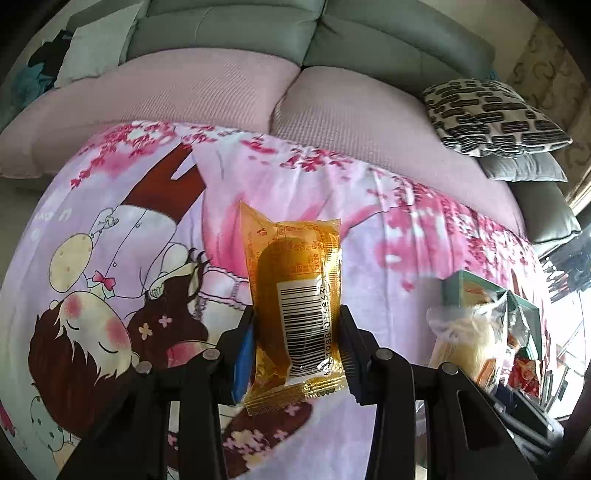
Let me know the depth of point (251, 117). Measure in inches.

About 13.9 inches

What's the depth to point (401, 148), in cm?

About 35.8 centimeters

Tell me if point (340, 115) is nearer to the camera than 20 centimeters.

No

